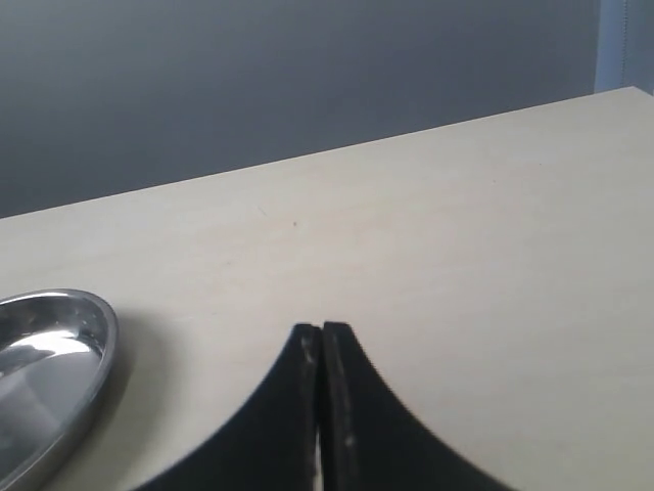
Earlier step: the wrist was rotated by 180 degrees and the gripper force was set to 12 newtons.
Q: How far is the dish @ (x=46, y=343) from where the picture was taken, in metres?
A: about 0.402m
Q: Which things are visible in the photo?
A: A shiny metal dish, a pale table and a dark gripper are visible against a grey-blue background.
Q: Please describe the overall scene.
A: A pale, light-coloured table fills most of the view, with a shiny silver metal dish partly visible at the left edge. The dark jaws of a gripper extend into the view from the bottom. Behind the table is a plain grey-blue background.
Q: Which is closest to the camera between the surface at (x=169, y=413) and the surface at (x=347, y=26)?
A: the surface at (x=169, y=413)
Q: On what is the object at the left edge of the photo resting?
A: On the pale tabletop.
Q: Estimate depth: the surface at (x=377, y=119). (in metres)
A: about 0.900m
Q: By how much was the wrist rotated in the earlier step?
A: 180 degrees.
